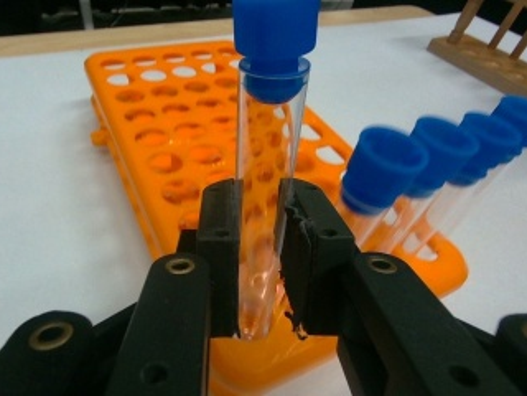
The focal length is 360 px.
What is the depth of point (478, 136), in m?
0.104
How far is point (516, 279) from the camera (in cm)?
21.4
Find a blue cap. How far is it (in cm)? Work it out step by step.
Position in the image: (389, 159)
Edge pixels: (352, 159), (408, 187)
Apparent span = √((408 - 352)² + (187 - 159)²) = 63 px
Physical span ≈ 1.4 cm
Depth = focal length × physical span / apparent span = 360 × 1.4 / 63 = 8.0 cm
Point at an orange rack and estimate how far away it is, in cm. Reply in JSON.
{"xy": [163, 86], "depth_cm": 23.8}
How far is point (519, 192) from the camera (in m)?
0.273
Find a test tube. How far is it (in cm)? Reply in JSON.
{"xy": [275, 37], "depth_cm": 5.9}
